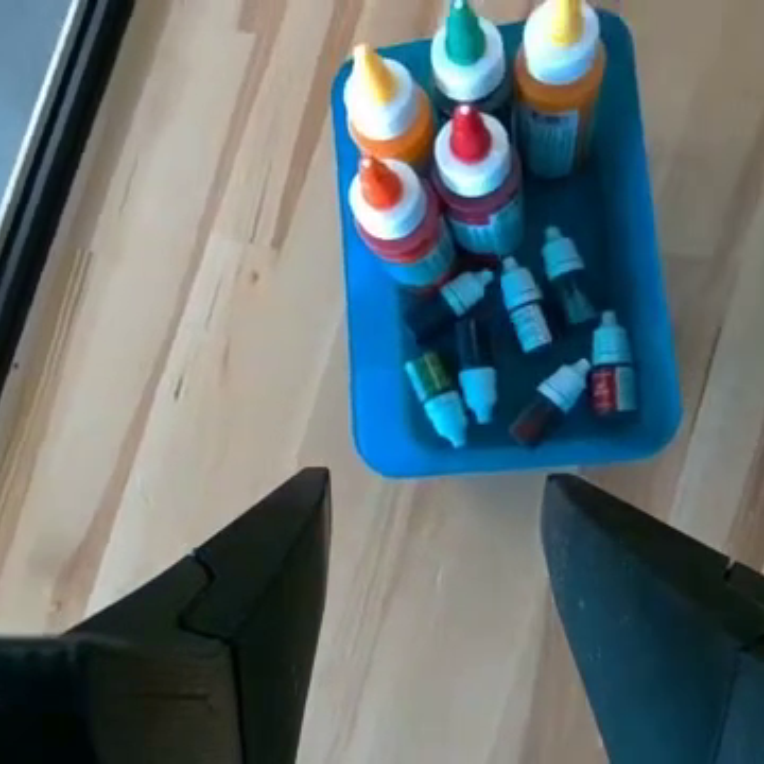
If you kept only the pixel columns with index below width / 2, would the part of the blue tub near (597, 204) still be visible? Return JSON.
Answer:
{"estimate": "no"}
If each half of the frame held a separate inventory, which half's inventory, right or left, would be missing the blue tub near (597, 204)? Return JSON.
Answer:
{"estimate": "left"}
